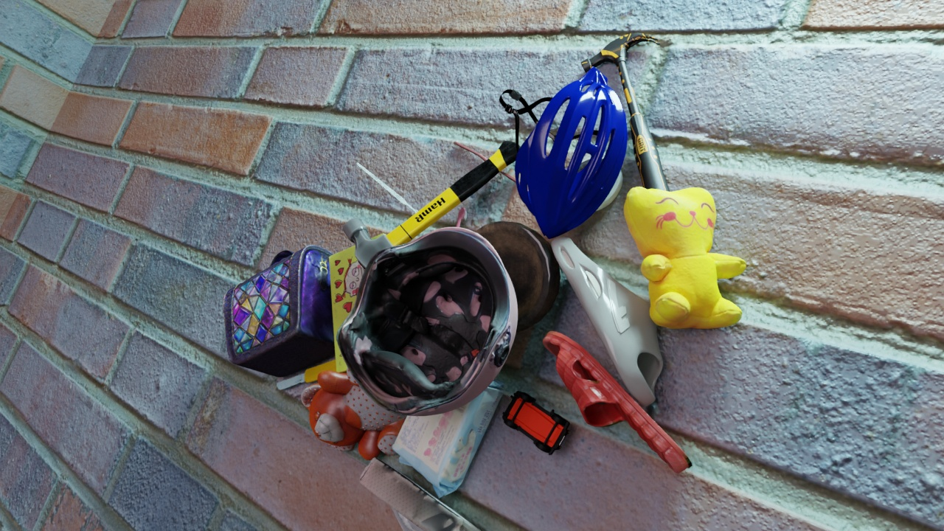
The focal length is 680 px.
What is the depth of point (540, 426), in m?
0.895
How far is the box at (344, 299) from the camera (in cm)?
113.5
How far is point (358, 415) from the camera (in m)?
1.024
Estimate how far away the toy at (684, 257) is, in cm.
86.4
